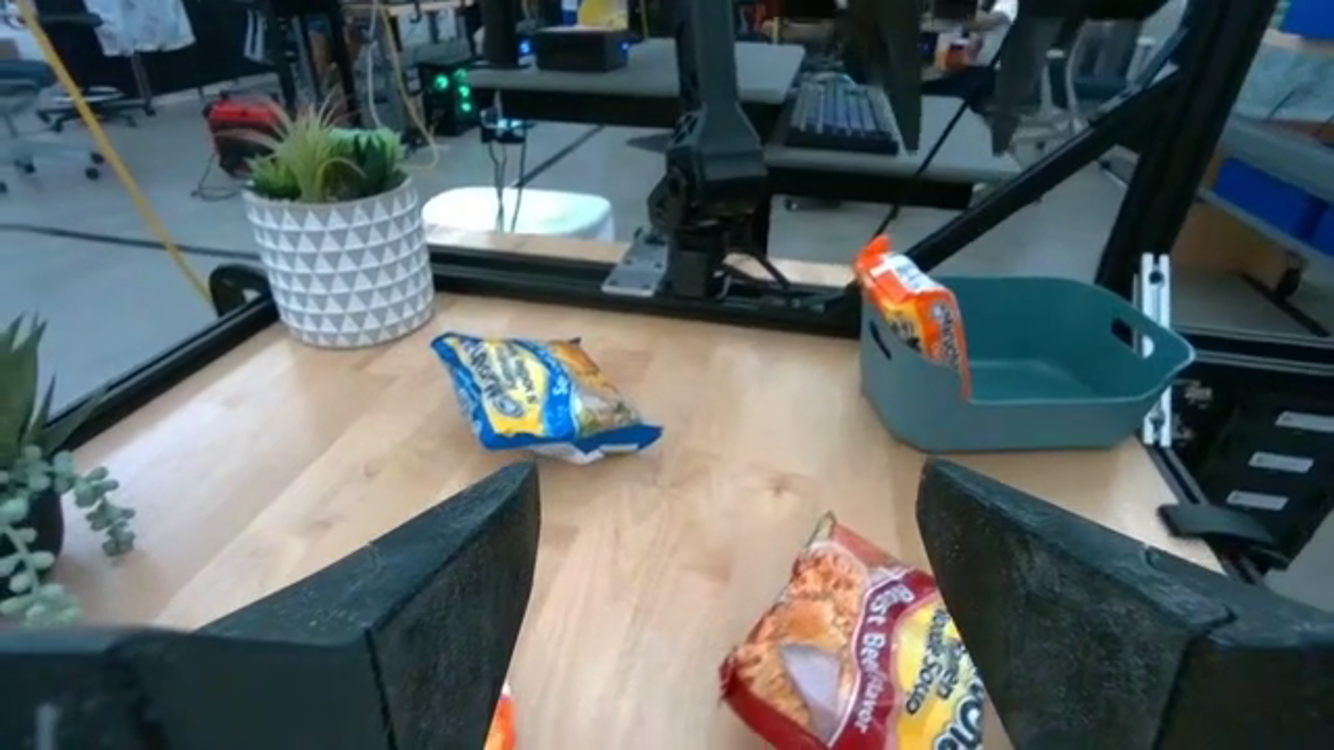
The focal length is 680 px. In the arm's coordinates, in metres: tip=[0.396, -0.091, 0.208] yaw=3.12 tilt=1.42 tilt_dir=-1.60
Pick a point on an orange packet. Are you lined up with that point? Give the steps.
Orange packet: at (911, 319)
Going straight down, the gripper lands: below the picture
Offset right in the picture ≈ 0.143 m
Offset up in the picture ≈ 0.303 m
Picture right, in the arm's axes = (cos(yaw), sin(yaw)) = (cos(3.12), sin(3.12)) = (-1.000, 0.022)
Picture up, in the arm's axes = (-sin(yaw), cos(yaw)) = (-0.022, -1.000)
Move = offset right · picture right + offset up · picture up = 0.143 · (-1.000, 0.022) + 0.303 · (-0.022, -1.000) = (-0.150, -0.300) m
Goal = tip + move = (0.396, -0.091) + (-0.150, -0.300) = (0.246, -0.391) m
Length of the move = √((-0.150)² + (-0.300)²) = 0.335 m
Lined up (within 0.02 m)? 0.335 ≥ 0.02, so no
